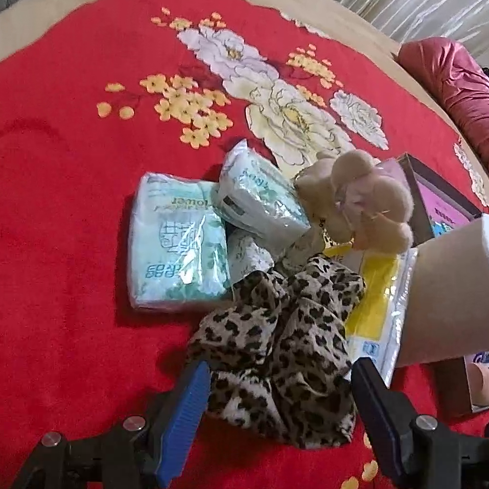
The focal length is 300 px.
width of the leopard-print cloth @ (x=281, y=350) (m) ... 0.07
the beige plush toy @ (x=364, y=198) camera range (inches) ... 7
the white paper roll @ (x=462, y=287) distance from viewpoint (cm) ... 15
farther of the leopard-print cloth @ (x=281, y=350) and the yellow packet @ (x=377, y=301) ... yellow packet
